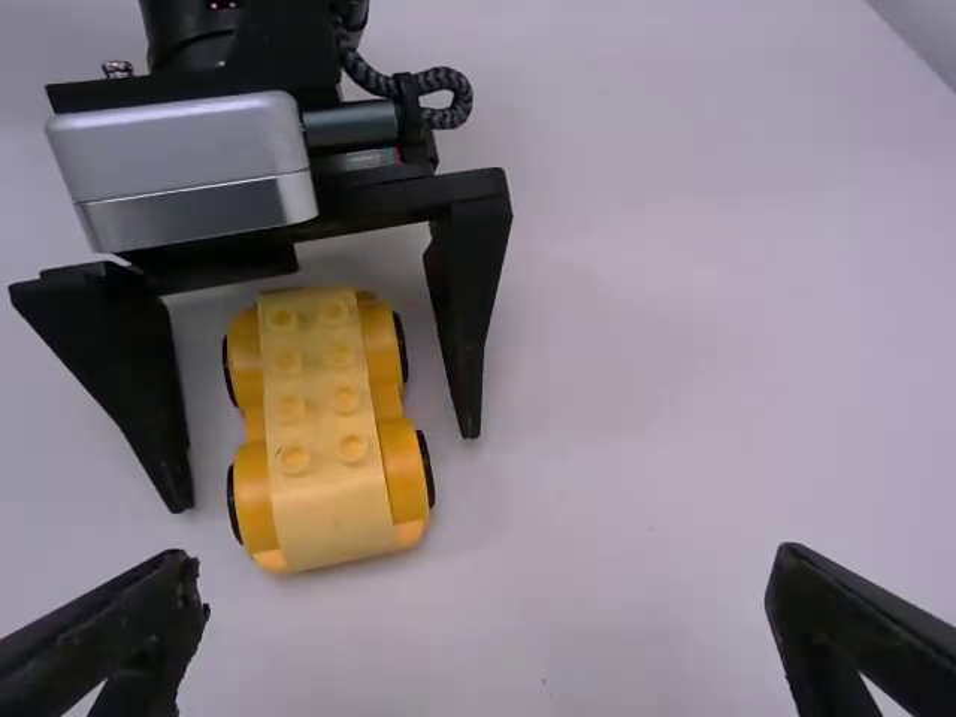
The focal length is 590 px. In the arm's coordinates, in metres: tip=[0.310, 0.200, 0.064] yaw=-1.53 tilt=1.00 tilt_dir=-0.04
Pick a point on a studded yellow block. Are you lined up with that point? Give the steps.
Studded yellow block: pixel (330, 478)
Where the gripper would land if it went straight down: (445, 645)
Error right in the image ≈ -0.035 m
Error up in the image ≈ 0.038 m
Image right, in the arm's axes = (cos(yaw), sin(yaw)) = (cos(-1.53), sin(-1.53)) = (0.041, -0.999)
Image up, in the arm's axes = (-sin(yaw), cos(yaw)) = (0.999, 0.041)
Move = error right × image right + error up × image up = -0.035 × (0.041, -0.999) + 0.038 × (0.999, 0.041) = (0.037, 0.037) m
Goal = tip + move = (0.310, 0.200) + (0.037, 0.037) = (0.347, 0.237) m
Distance to move = √(0.037² + 0.037²) = 0.052 m
Lined up (within 0.02 m)? 0.052 ≥ 0.02, so no
